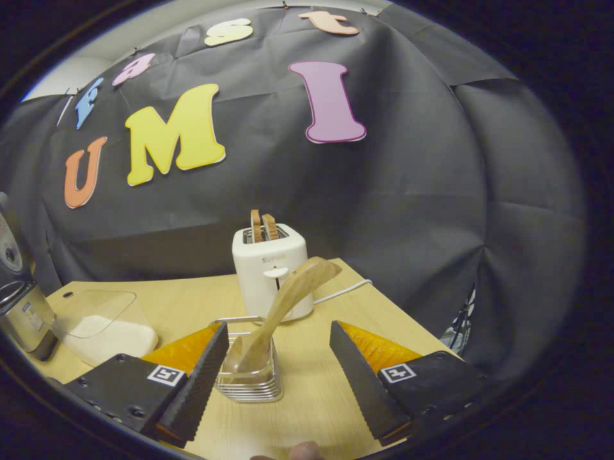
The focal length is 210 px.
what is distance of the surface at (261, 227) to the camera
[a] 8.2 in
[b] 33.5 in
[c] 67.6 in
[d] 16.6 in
d
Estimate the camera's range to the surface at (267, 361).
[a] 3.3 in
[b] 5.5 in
b
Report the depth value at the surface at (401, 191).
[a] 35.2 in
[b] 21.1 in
b
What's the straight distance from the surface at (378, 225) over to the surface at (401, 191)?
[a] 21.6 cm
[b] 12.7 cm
b
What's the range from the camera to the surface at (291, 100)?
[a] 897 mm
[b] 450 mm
b
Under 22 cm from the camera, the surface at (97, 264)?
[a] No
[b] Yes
a
